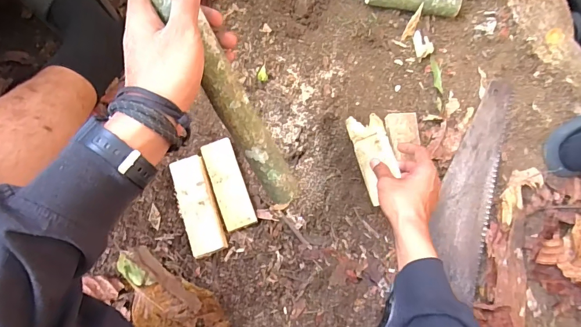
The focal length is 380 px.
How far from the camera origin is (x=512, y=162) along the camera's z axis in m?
0.705

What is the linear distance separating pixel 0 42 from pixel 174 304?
62.7cm

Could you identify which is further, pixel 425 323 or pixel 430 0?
pixel 430 0

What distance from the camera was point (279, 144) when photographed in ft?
2.134

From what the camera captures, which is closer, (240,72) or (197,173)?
(197,173)

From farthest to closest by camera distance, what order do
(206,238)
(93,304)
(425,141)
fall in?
(425,141) > (206,238) > (93,304)

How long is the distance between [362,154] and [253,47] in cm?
27.8

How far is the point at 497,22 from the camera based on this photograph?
716 millimetres

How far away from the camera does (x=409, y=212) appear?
49.2 cm

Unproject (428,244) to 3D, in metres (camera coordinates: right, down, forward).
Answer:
(0.170, 0.099, 0.463)

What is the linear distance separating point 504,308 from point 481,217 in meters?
0.143

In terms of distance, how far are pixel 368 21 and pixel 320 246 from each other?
16.32 inches

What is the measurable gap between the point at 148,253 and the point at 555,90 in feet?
2.664

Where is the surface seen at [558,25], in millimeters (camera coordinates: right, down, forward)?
(504, -258, 706)

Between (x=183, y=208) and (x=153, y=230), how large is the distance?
6.2 centimetres

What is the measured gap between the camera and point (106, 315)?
393 mm

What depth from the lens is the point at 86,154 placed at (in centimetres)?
26.4

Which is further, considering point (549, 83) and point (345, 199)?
point (549, 83)

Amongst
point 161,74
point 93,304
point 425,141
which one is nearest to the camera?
point 161,74

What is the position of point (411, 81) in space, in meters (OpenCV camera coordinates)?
(0.221, -0.150, 0.689)

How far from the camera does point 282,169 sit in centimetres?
41.7

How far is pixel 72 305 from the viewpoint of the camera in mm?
366

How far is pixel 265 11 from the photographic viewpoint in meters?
0.686
